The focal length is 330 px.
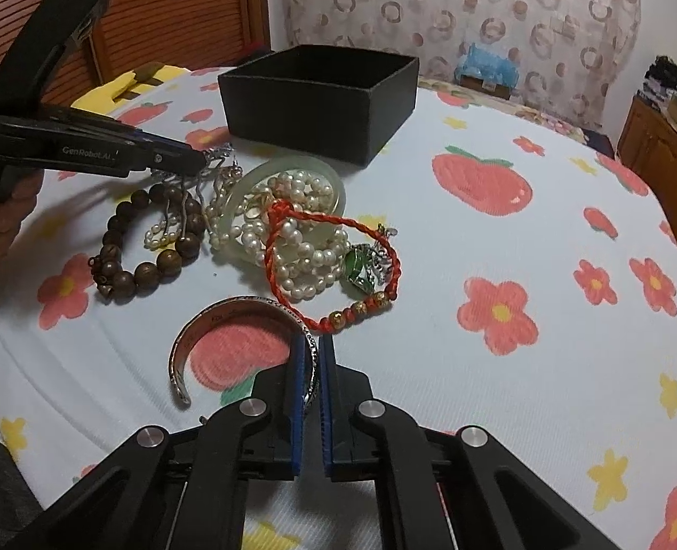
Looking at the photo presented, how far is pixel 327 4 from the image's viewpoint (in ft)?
5.277

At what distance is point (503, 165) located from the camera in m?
0.232

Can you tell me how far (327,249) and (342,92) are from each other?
105 millimetres

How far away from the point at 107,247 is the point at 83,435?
10.5 cm

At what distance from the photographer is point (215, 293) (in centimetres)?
15.1

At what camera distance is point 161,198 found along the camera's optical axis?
0.627 ft

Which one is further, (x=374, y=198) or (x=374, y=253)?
(x=374, y=198)

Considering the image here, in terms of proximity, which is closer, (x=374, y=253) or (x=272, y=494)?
(x=272, y=494)

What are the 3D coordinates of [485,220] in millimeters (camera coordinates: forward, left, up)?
(187, -91, 33)

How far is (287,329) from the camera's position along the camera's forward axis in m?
0.139

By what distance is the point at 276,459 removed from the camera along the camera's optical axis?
0.218 ft

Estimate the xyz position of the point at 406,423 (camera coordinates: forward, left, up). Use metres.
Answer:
(0.075, -0.017, -0.037)

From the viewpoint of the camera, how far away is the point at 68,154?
10.4 centimetres

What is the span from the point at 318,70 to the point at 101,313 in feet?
0.968

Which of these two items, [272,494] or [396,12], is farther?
[396,12]

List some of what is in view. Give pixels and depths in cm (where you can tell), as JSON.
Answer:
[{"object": "silver cuff bangle", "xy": [185, 344]}, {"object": "red cord bracelet", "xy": [328, 222]}, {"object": "pale jade bangle", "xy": [260, 168]}, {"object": "wooden bead bracelet", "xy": [142, 269]}, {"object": "cloth", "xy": [527, 383], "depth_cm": 12.2}]

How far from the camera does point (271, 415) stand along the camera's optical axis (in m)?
0.078

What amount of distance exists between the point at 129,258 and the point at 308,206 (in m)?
0.110
